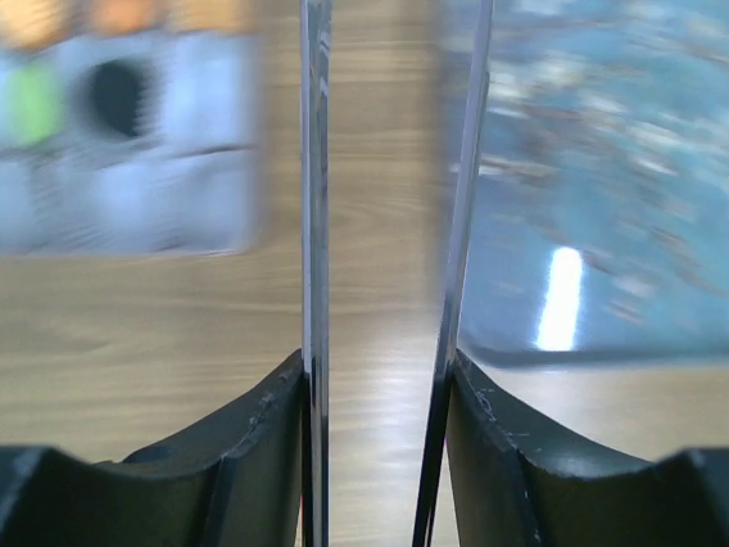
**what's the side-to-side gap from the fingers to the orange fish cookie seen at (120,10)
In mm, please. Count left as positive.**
151

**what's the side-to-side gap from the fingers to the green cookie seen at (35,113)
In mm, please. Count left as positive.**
200

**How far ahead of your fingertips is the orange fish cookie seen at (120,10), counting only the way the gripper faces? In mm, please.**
233

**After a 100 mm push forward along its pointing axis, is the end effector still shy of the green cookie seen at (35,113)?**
Yes.

